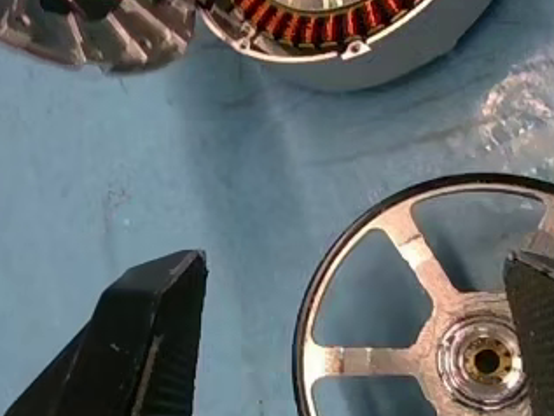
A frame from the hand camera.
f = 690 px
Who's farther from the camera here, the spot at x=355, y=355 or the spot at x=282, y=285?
The spot at x=282, y=285.
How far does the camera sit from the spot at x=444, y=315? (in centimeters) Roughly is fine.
15 cm.
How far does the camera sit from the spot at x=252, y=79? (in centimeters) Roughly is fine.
22 cm.
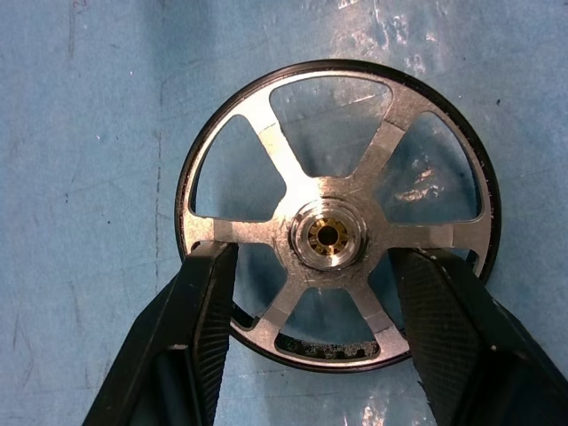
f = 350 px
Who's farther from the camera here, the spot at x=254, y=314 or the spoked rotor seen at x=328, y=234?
The spot at x=254, y=314.
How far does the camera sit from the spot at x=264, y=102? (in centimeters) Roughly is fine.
9 cm.
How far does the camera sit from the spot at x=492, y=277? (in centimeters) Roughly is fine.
10 cm.
